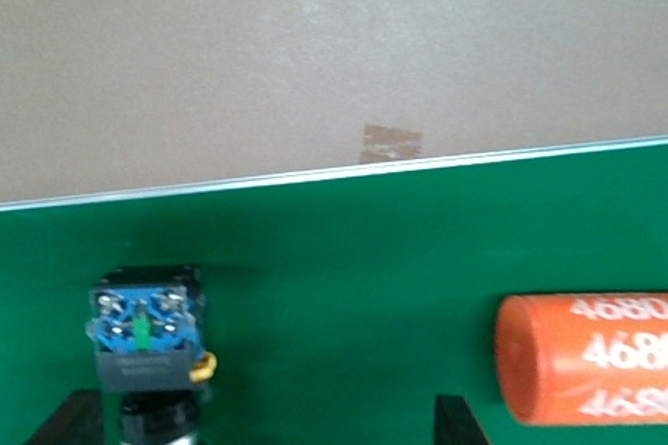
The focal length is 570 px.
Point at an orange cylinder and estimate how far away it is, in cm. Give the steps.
Pixel: (630, 356)
Edge pixels: (635, 293), (635, 423)
Span in pixels = 423 - 293 = 130 px
Real span: about 4.6 cm
Distance from the camera = focal length * real span / span in pixels = 570 * 4.6 / 130 = 20.2 cm
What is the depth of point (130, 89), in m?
0.276
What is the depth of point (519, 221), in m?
0.217
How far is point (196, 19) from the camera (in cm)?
27.1
